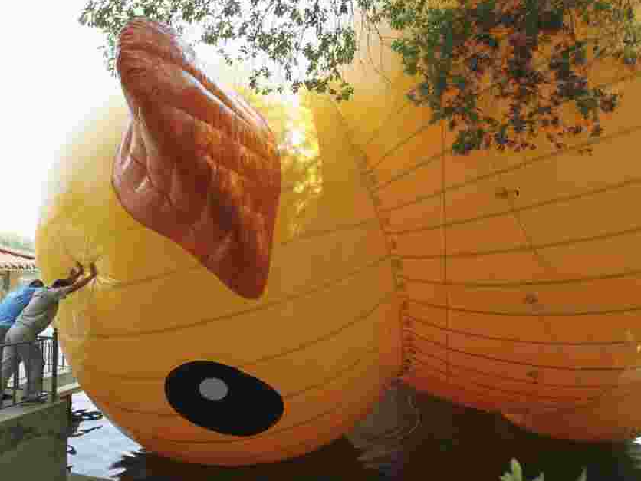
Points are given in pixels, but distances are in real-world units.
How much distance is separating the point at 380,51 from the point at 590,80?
190 cm

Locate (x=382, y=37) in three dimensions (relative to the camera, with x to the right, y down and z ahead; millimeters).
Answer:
(590, -1922, 5203)

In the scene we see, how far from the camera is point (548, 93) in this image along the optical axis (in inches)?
160

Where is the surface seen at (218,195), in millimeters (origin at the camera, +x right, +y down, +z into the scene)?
(-756, -333, 4041)

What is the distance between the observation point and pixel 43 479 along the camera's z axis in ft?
16.8

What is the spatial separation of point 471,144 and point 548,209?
2.59 ft

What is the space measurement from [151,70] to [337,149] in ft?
6.22

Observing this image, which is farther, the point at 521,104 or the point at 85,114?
the point at 85,114

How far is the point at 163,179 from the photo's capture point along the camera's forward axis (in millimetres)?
4203

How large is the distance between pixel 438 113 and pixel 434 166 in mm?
545

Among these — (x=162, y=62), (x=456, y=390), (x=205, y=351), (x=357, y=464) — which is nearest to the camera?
(x=162, y=62)

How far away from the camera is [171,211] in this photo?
4307mm

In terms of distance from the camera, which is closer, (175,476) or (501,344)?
(501,344)

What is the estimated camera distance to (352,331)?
187 inches

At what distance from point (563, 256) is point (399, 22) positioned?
2.20 metres

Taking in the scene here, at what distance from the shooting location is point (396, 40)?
4.35m

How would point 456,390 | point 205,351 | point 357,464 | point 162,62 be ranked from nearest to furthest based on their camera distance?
point 162,62
point 205,351
point 456,390
point 357,464

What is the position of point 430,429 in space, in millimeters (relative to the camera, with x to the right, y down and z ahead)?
(1560, 2688, 7774)

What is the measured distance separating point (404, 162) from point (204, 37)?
2106 millimetres

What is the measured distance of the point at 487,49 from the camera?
4145mm

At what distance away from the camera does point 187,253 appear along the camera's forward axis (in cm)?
438

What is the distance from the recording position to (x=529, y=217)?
4.28 m

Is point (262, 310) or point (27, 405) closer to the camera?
point (262, 310)
